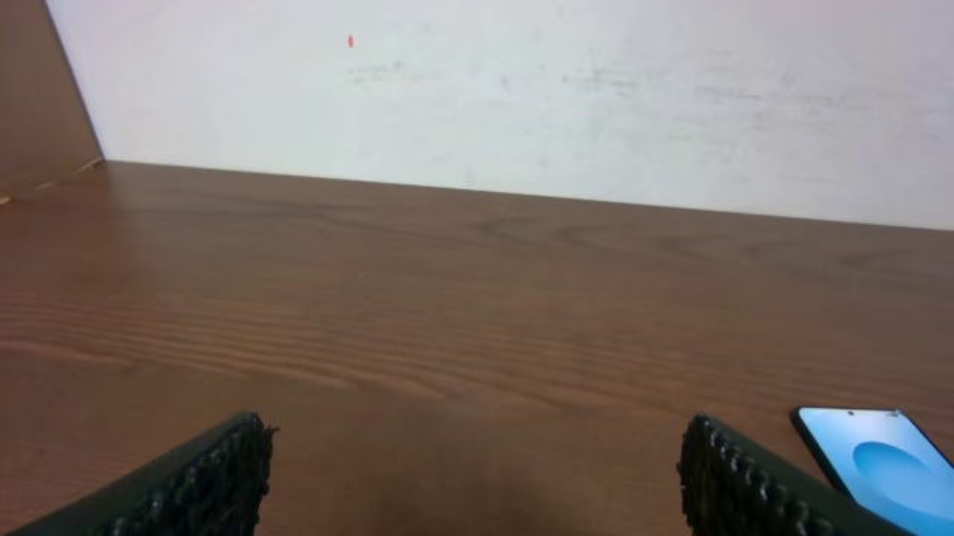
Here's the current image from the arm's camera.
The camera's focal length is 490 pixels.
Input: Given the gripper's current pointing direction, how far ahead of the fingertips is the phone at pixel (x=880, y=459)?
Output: Close to 139 mm.
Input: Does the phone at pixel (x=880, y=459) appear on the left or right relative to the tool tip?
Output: Looks like right.
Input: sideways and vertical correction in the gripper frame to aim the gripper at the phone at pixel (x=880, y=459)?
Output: Shift 242 mm to the right and 159 mm down.
